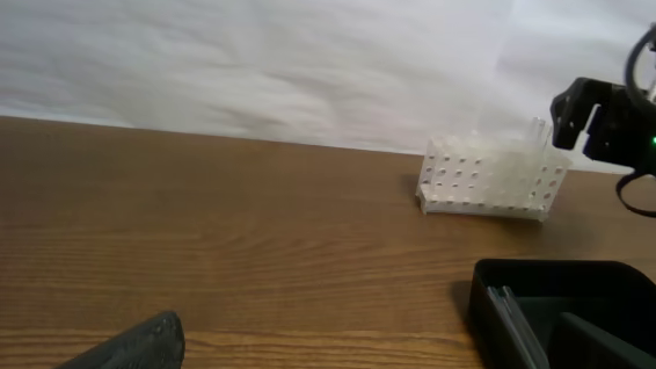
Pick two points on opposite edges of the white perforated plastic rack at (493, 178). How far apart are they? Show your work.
Real size ~ 19.0 cm
Opposite edges: (423, 161), (566, 171)
Size in the image = sqrt((566 - 423)**2 + (171 - 161)**2) = 143 px
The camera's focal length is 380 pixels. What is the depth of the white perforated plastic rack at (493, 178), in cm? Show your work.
Depth = focal length * real size / size in the image = 380 * 19.0 / 143 = 50.5 cm
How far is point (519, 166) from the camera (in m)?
0.483
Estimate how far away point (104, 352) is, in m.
0.073
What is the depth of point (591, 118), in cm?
35.5
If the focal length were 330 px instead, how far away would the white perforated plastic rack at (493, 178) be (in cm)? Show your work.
Depth = focal length * real size / size in the image = 330 * 19.0 / 143 = 43.8 cm
